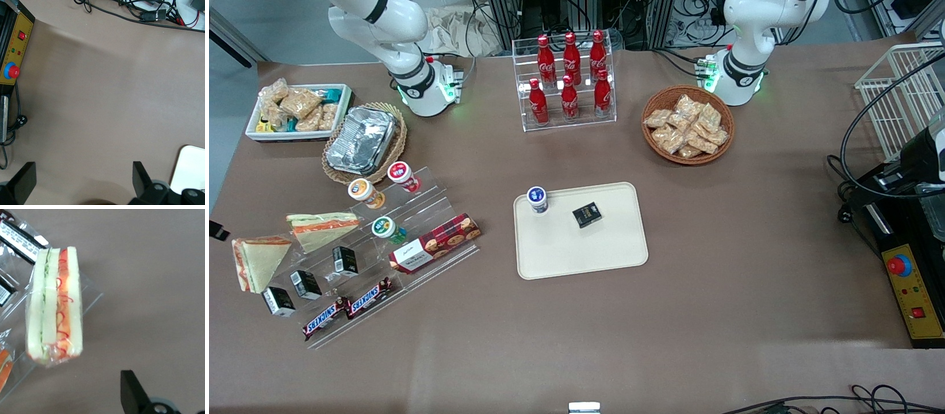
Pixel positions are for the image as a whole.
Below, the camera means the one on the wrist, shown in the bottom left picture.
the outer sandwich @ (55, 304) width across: 6 cm.
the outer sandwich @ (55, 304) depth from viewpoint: 25 cm.
